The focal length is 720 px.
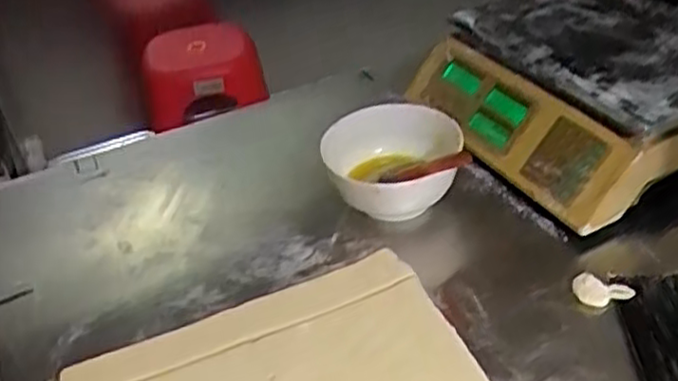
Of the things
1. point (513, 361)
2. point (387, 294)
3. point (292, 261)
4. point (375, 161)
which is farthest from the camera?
point (375, 161)

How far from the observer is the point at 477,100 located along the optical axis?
0.91 meters

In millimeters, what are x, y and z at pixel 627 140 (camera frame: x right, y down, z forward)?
(294, -51, 735)

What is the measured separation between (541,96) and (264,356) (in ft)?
1.42

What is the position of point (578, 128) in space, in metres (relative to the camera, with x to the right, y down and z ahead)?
(0.256, -0.066, 0.769)

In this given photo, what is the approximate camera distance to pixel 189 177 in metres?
0.93

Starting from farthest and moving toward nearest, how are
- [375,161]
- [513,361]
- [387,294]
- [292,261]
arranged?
[375,161] > [292,261] > [387,294] > [513,361]

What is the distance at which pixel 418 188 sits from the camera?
0.74m

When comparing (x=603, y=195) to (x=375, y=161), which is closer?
(x=603, y=195)

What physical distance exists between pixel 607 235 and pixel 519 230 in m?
0.09

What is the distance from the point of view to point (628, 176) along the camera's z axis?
73.0 cm

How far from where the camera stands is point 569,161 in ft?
2.51

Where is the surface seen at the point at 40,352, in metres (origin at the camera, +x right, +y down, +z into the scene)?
(-0.406, 0.220, 0.978)

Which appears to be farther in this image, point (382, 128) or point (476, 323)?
point (382, 128)

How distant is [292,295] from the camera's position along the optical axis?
709 mm

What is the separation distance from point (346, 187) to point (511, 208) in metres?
0.19

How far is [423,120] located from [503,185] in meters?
0.12

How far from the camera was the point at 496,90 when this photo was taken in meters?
0.91

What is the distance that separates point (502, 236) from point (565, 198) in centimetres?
7.7

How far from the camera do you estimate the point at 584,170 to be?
749 millimetres

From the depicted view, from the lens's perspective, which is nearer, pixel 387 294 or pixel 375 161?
pixel 387 294

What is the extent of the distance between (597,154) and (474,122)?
7.92 inches

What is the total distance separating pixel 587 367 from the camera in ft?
1.99
